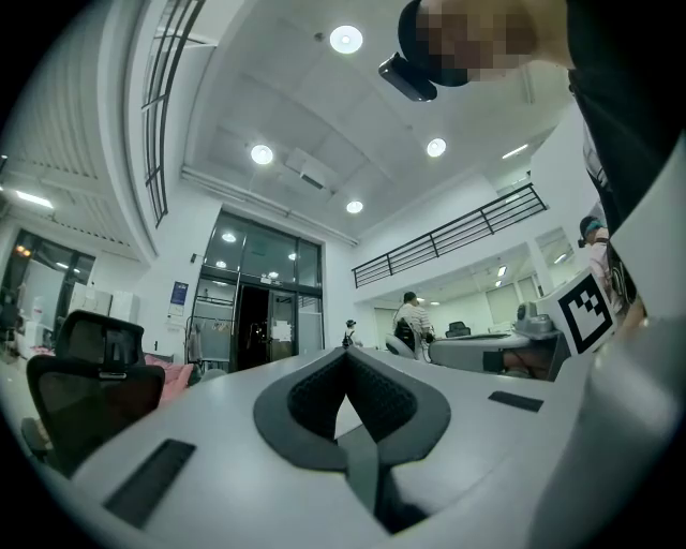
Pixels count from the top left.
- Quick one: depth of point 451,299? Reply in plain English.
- Its depth is about 25 feet.
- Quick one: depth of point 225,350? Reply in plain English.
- Its depth is about 10 feet.
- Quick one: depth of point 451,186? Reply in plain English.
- Its depth is about 14 feet.
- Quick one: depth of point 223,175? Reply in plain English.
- Its depth is about 13 feet.
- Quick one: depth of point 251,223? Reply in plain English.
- Its depth is about 15 feet.
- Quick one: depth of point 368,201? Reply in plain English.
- Its depth is about 20 feet.
